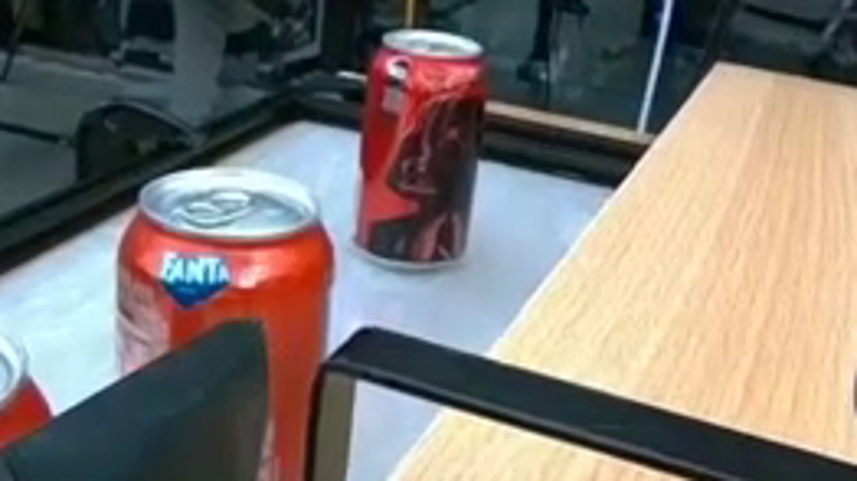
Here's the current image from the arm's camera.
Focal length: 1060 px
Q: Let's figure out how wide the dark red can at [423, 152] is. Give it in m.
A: 0.065
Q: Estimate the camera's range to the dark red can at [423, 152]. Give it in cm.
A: 55.8
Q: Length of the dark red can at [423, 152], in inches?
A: 4.9
